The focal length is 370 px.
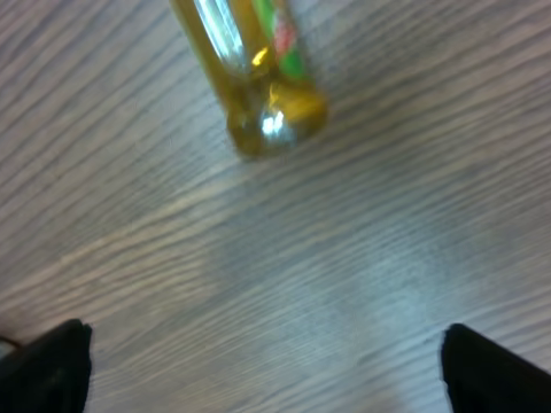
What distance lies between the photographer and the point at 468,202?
0.217 m

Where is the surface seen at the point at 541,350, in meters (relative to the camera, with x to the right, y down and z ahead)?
(0.180, 0.097, 0.249)

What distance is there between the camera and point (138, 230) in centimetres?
23.9

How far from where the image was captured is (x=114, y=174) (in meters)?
0.226

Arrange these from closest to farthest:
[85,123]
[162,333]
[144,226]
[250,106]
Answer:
[250,106] → [85,123] → [144,226] → [162,333]

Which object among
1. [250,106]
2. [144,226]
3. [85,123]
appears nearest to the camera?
[250,106]

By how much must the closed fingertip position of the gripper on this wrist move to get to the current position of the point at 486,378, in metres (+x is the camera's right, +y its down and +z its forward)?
(0.044, 0.001, -0.019)

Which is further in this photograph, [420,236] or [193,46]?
[420,236]

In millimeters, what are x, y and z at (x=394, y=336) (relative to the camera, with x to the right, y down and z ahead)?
(81, 89, 253)

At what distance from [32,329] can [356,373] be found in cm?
24.0

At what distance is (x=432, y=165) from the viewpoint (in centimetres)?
21.1

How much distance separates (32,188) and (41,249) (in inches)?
1.71

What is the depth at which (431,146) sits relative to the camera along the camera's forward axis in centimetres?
20.7

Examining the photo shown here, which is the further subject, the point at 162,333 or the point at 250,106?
the point at 162,333

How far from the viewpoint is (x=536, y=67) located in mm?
189

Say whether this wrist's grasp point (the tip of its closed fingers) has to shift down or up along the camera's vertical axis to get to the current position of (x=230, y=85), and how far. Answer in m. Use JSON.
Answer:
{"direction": "up", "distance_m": 0.099}

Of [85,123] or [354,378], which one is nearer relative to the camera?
[85,123]

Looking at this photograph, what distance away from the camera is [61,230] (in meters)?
0.242

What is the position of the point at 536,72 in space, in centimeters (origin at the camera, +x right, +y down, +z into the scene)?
(13.5, -6.9, 19.0)

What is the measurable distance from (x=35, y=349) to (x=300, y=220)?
168 mm

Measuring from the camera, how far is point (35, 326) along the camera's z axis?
10.73 inches

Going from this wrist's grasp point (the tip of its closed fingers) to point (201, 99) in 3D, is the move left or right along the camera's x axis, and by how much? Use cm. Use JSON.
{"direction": "left", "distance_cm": 4.1}

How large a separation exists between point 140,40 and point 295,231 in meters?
0.138

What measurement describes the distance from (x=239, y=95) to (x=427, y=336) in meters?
0.199

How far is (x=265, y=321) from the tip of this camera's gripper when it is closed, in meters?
0.168

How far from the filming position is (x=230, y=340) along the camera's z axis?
0.265 metres

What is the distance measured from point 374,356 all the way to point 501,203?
0.131 meters
